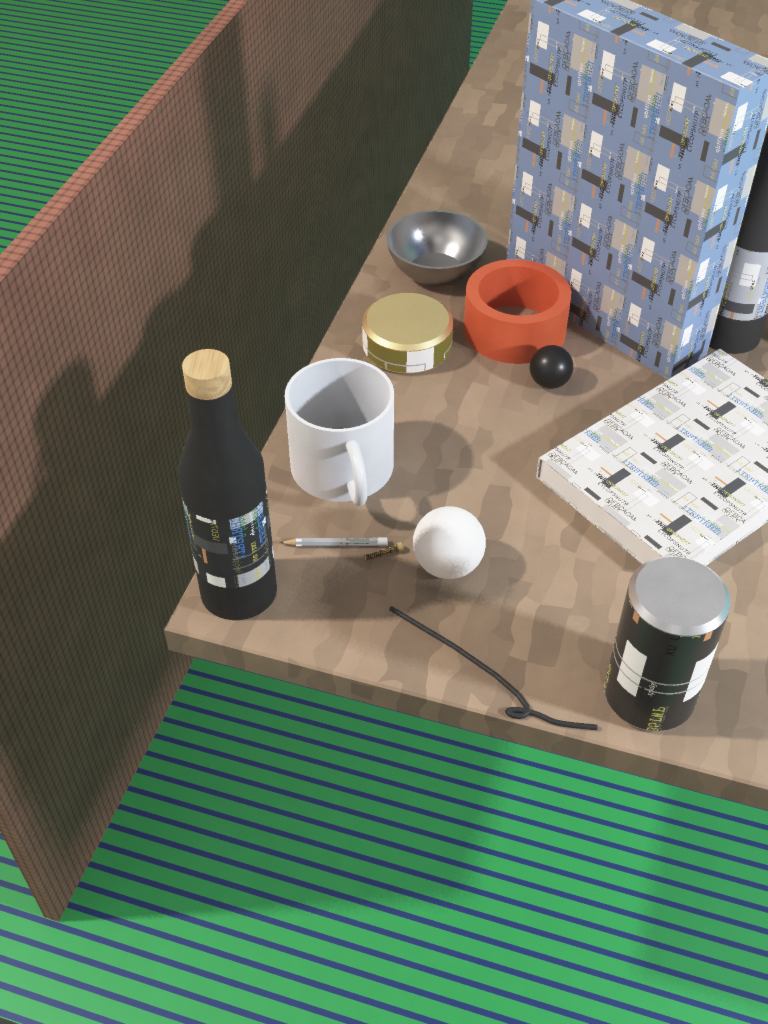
<question>Looking at this photo, would you say the bowl at (436, 246) is nearer to the camera than the pencil at (337, 542)? True or false?</question>
<answer>false</answer>
<question>I need to know which is nearer the camera, the spot at (587, 751) or the book at (674, 464).</question>
<answer>the spot at (587, 751)</answer>
<question>Please give distance of the spot at (600, 843) from the spot at (587, 751). Spell it out.</question>
<answer>seventy-four centimetres</answer>
<question>Which one is more in the foreground, the spot at (600, 843) or the ball at (551, 366)?</question>
<answer>the ball at (551, 366)</answer>
<question>Depth of the spot at (572, 990) from the viewer? Spell it out.</question>
<answer>one hundred thirty-nine centimetres</answer>
<question>Which lies at a shorter distance from the camera: the spot at (89, 311) or the spot at (392, 691)?</question>
<answer>the spot at (392, 691)</answer>
<question>Depth of the spot at (571, 104) from the viewer? Spell it out.</question>
<answer>one hundred centimetres</answer>
<question>please estimate depth for the spot at (561, 433)
Spell it out.</question>
<answer>one hundred four centimetres</answer>
